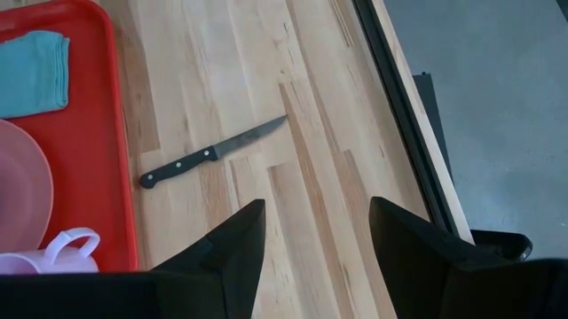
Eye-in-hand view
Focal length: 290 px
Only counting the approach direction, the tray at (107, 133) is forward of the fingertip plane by 28.6 cm.
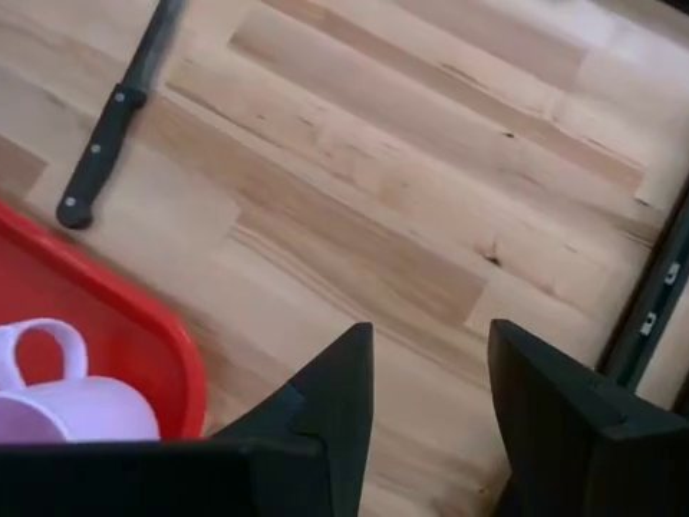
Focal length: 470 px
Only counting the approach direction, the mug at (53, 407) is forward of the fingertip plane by 8.3 cm.
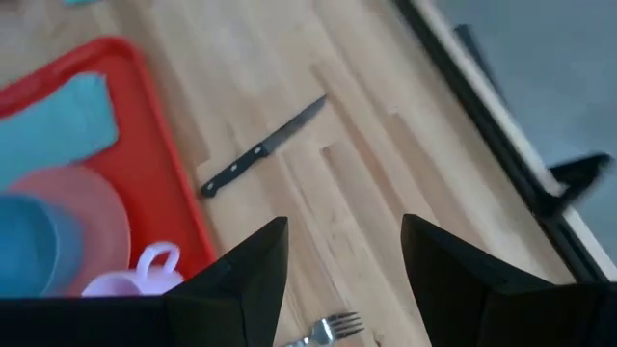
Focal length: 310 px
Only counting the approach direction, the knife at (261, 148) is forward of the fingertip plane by 30.4 cm.
